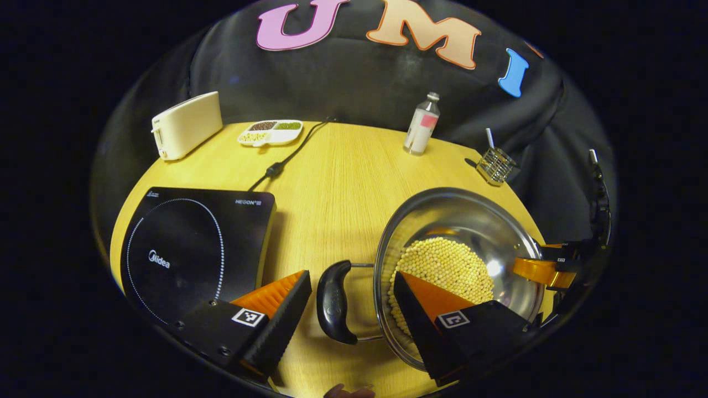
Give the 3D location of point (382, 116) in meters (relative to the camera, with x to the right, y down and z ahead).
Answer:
(0.089, -0.305, 0.483)

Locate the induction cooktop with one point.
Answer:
(188, 244)

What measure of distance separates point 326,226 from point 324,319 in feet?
0.457

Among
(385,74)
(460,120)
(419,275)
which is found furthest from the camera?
(460,120)

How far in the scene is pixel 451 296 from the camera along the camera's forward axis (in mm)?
91

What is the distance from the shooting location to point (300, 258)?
0.176m

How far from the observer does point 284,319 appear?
0.250 feet

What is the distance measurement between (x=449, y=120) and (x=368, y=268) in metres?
0.580

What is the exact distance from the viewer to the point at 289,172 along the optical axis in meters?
0.277

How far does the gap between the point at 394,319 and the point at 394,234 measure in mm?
96

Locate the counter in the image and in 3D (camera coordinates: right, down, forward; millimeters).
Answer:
(343, 176), at (-18, -50, 291)

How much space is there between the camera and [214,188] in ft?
0.725

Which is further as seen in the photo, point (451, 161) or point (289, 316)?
point (451, 161)

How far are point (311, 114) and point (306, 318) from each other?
1.858 feet

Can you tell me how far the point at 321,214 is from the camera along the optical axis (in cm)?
22.5

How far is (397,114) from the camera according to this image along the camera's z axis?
475mm

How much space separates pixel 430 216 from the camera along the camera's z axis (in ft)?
0.665

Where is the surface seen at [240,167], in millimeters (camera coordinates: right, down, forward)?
(-203, -72, 266)

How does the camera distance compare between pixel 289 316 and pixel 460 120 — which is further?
pixel 460 120
